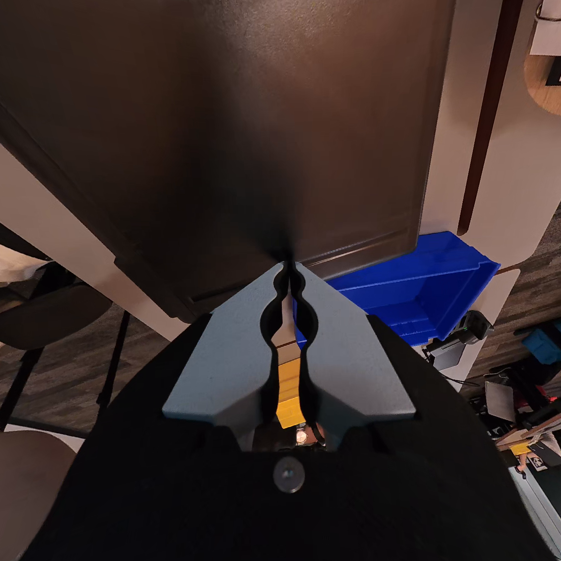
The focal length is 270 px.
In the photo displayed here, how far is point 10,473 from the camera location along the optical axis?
0.28m

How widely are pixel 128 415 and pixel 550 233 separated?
231.8cm

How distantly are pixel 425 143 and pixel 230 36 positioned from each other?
88 millimetres

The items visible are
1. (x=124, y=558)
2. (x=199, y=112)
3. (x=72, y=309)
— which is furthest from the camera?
(x=72, y=309)

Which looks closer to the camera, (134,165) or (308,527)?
(308,527)

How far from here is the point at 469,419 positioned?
61 mm

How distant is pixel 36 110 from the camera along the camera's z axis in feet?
0.30

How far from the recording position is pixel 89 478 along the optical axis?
0.05 meters

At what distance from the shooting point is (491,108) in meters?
0.32

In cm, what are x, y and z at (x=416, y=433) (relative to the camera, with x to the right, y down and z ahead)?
(3.1, 3.4, 5.8)

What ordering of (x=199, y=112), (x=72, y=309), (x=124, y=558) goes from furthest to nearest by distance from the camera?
(x=72, y=309)
(x=199, y=112)
(x=124, y=558)

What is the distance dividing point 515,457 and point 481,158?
571.7 cm

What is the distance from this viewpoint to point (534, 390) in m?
2.99

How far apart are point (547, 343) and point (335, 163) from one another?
3.60 metres

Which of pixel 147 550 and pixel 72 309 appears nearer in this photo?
pixel 147 550

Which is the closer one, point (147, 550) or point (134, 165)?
point (147, 550)

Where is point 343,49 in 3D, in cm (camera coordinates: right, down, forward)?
(2.2, -7.7, 9.1)

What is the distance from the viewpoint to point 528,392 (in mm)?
3032

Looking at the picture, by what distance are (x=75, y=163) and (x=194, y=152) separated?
1.70 inches

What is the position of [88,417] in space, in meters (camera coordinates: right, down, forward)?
(-1.687, 1.218, 2.403)

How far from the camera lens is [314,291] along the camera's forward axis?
10.6 centimetres

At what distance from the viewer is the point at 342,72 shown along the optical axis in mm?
96

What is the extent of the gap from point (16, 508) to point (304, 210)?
14.98 inches
